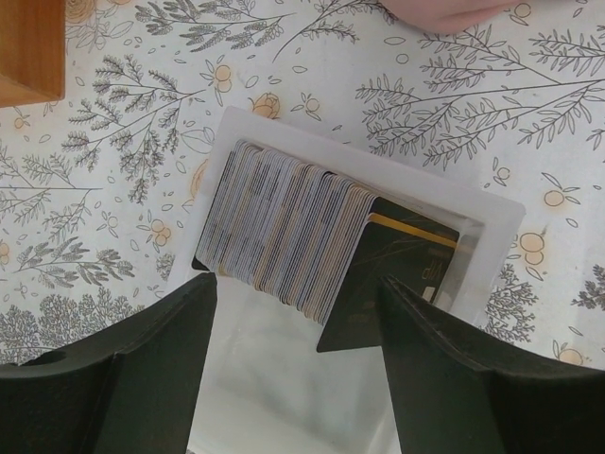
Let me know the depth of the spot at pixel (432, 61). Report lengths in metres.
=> That's 0.218 m.
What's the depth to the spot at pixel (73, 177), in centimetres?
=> I'd say 29.1 cm.
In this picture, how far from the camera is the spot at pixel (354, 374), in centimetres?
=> It's 22.9 cm away.
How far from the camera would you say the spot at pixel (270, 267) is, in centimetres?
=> I'd estimate 15.8 cm.
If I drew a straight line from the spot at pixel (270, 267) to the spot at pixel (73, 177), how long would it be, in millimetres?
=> About 209 mm, straight-line.
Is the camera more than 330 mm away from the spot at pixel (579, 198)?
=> No
